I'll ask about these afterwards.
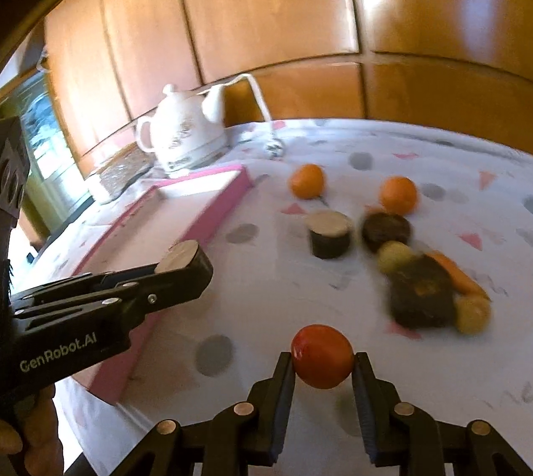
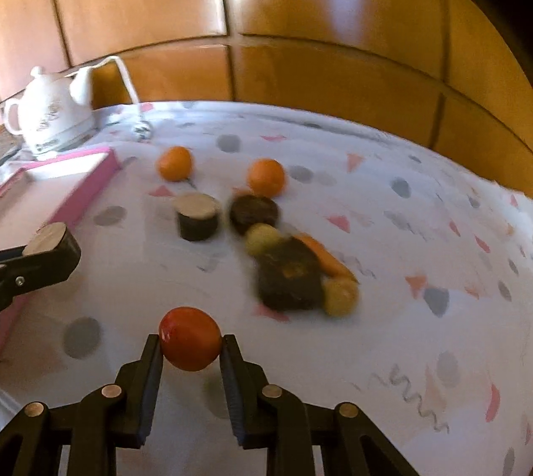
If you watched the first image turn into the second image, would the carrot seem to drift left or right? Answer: Left
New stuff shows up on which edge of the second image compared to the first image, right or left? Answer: Right
